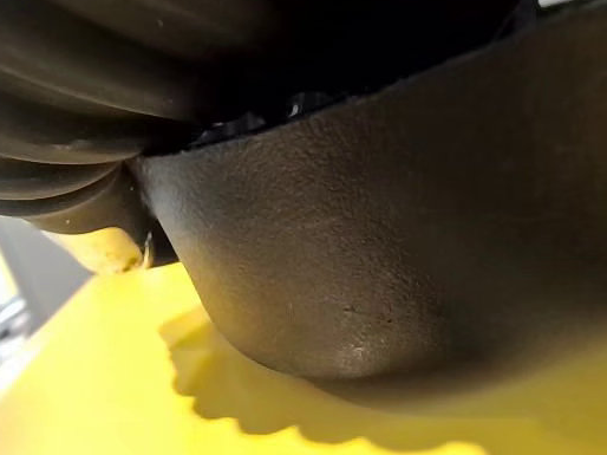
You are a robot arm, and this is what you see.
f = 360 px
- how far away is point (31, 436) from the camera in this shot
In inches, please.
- roughly 3.5 inches
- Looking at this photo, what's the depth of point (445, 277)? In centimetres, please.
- roughly 5.3 centimetres
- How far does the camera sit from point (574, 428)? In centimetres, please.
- roughly 9.6 centimetres
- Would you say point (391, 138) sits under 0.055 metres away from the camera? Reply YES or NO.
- NO
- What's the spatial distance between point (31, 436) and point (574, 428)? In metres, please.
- roughly 0.143 metres
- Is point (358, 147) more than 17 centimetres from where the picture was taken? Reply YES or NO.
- NO
